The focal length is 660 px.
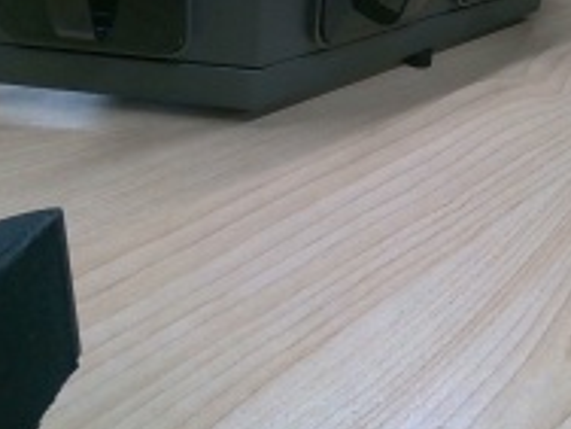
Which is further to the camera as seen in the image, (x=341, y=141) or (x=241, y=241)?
(x=341, y=141)

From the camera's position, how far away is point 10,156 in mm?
306

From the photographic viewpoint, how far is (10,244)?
84mm

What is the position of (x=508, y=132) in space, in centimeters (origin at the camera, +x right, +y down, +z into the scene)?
(12.3, -4.5, 35.4)

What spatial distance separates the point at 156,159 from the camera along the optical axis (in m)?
0.312

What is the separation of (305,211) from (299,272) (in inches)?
1.52

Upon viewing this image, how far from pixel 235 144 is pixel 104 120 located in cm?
6.9

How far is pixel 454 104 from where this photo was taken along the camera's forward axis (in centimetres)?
37.6

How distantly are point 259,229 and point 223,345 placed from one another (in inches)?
2.48

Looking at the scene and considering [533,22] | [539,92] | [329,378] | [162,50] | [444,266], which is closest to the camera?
[329,378]

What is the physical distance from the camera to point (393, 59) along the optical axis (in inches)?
15.56

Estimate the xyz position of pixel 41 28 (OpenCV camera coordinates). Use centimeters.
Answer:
(-11.3, -8.6, 30.9)

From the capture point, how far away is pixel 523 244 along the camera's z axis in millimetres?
278

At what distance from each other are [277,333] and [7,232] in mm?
153

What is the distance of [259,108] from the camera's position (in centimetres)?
33.7

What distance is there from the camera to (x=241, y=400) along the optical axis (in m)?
0.209

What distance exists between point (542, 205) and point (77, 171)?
0.213 meters

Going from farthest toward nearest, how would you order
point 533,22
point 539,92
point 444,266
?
point 533,22 > point 539,92 > point 444,266

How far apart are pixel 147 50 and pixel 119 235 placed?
10.0 cm

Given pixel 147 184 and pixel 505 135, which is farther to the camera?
pixel 505 135

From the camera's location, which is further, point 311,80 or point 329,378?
point 311,80

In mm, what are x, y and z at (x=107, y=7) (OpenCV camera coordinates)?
(-78, -91, 291)

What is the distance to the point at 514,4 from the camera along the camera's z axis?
466 millimetres
